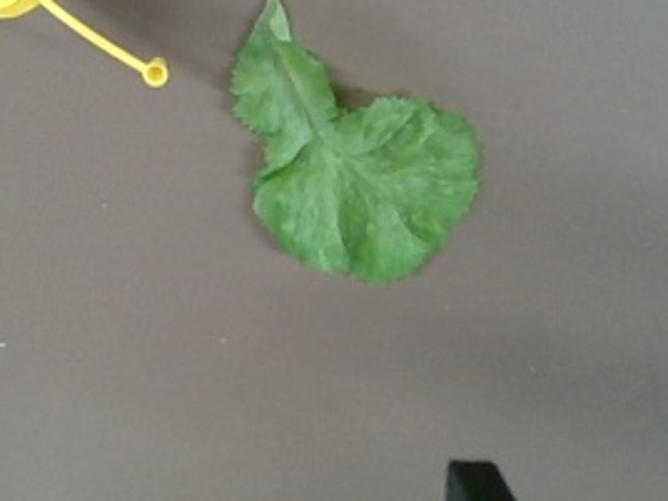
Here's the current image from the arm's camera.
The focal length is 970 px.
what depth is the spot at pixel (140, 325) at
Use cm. 57.4 cm.
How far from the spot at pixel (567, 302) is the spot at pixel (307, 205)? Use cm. 16.3 cm.
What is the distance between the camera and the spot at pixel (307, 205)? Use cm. 53.3 cm.
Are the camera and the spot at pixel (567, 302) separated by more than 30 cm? Yes.
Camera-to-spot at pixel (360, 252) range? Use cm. 54.9 cm.
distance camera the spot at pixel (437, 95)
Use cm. 52.8 cm.
